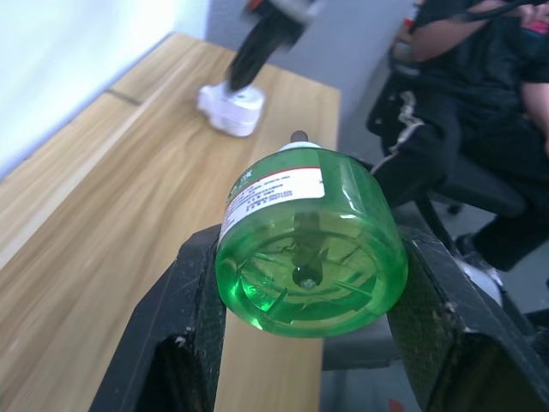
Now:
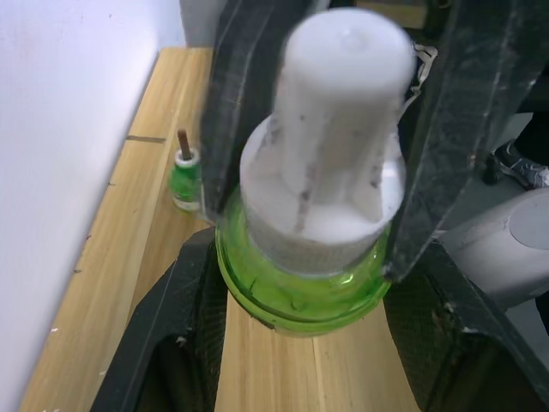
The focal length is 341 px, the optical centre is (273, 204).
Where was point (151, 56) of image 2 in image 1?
[161, 33]
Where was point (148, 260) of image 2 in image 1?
[76, 197]
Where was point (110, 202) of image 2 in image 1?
[63, 136]
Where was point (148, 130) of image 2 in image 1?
[130, 90]
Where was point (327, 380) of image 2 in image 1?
hidden
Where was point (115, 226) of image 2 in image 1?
[58, 157]
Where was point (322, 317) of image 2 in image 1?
moved
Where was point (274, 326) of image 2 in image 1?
moved
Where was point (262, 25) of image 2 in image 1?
moved
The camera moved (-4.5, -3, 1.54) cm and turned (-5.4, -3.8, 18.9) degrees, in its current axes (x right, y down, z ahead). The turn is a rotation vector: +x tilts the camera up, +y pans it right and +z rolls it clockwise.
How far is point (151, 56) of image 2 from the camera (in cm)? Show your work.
In image 1: (161, 33)
Lens distortion: small
With the camera's turn undone = (161, 33) rotated by (5.4, 3.8, -18.9) degrees = (125, 40)
Parallax in x = 125 − 151 = -26 px
Pixels from centre = 125 − 273 = -148 px
Depth = (focal length × move right − pixels from centre × move ahead) ÷ parallax = (341 × (-4.5) − (-148) × 1.54) ÷ (-26) = (-1534.5 − (-227.92)) ÷ (-26) = -1306.58 ÷ (-26) = 50.3 cm
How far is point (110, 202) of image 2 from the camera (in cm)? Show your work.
In image 1: (63, 136)
Lens distortion: small
With the camera's turn undone = (63, 136) rotated by (5.4, 3.8, -18.9) degrees = (75, 173)
Parallax in x = 75 − 110 = -35 px
Pixels from centre = 75 − 273 = -198 px
Depth = (focal length × move right − pixels from centre × move ahead) ÷ parallax = (341 × (-4.5) − (-198) × 1.54) ÷ (-35) = (-1534.5 − (-304.92)) ÷ (-35) = -1229.58 ÷ (-35) = 35.1 cm
